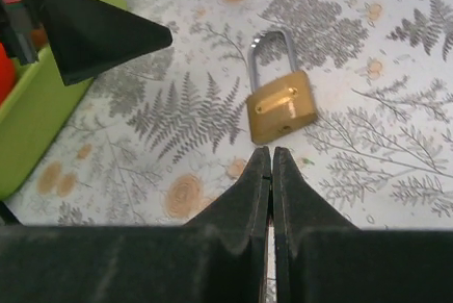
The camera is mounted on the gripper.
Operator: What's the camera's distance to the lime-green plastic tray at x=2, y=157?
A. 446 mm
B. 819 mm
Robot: A
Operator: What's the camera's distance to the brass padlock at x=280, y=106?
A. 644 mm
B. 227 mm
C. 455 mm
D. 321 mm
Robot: D
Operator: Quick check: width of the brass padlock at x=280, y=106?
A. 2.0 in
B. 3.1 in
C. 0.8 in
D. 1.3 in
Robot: A
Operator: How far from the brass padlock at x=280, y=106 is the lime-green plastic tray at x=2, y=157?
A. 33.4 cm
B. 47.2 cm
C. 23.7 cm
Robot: A
